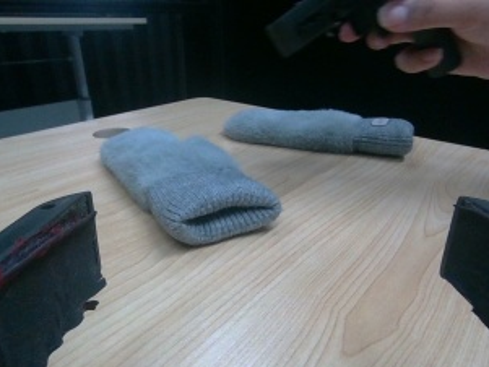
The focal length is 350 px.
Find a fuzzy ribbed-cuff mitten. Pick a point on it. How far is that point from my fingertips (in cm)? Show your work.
Where the fingertips would meet: at (267, 218), depth: about 11.4 cm
Fuzzy ribbed-cuff mitten: at (319, 130), depth: about 39.8 cm
Forward = object depth - fingertip depth = 39.8 - 11.4 = 28.4 cm
Right of the fingertips: about 8.3 cm
Down from the fingertips: about -8.0 cm
Distance = sqrt(forward^2 + right^2 + down^2) = sqrt(28.4^2 + 8.3^2 + (-8.0)^2) = 30.7 cm
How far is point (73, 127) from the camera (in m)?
0.499
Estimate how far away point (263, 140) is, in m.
0.419
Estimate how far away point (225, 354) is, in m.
0.158
